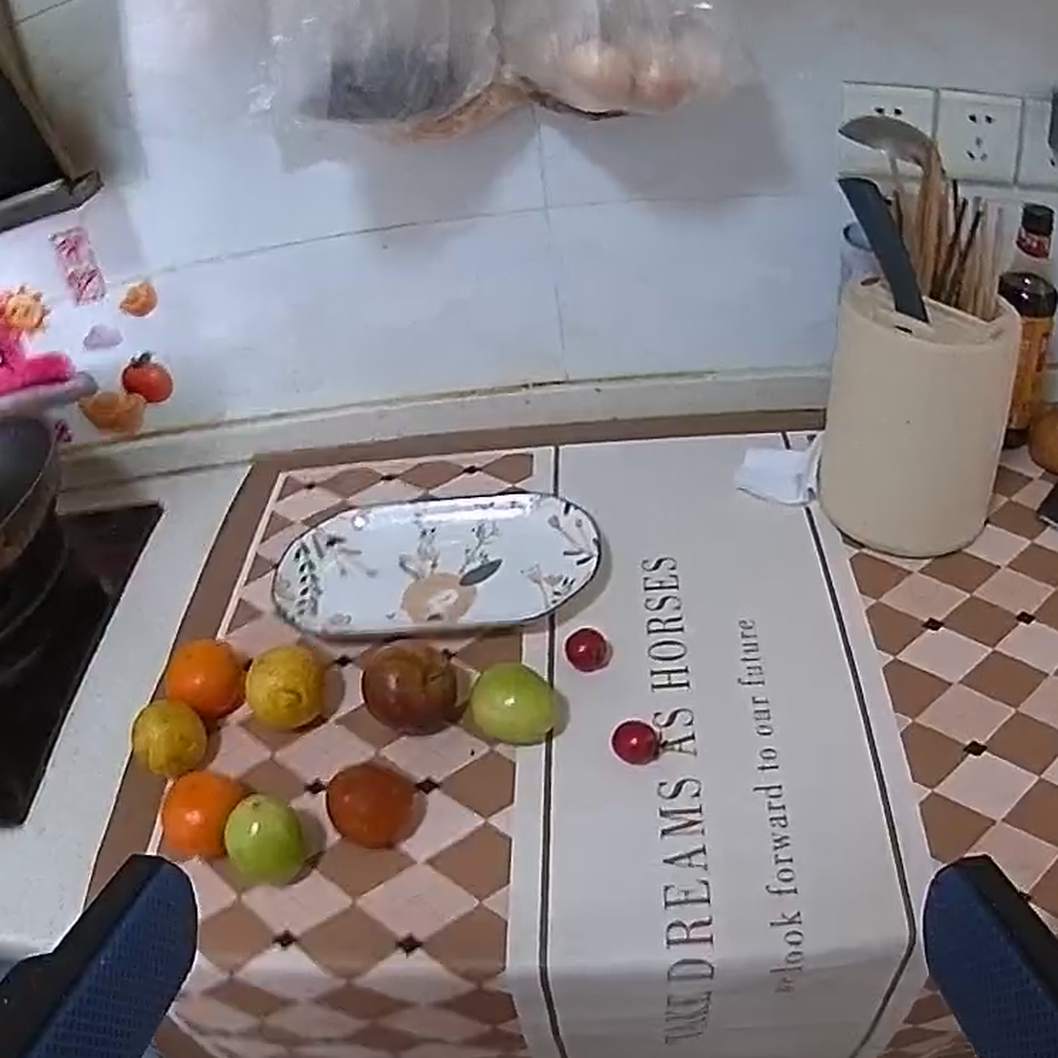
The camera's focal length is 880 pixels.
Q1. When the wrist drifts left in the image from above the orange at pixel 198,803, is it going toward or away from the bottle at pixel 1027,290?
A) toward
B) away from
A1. B)

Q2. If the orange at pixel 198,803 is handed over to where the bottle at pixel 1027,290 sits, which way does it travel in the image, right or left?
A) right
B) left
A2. A)

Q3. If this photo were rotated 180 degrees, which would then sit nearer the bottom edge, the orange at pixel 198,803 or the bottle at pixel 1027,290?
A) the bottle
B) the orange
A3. A)

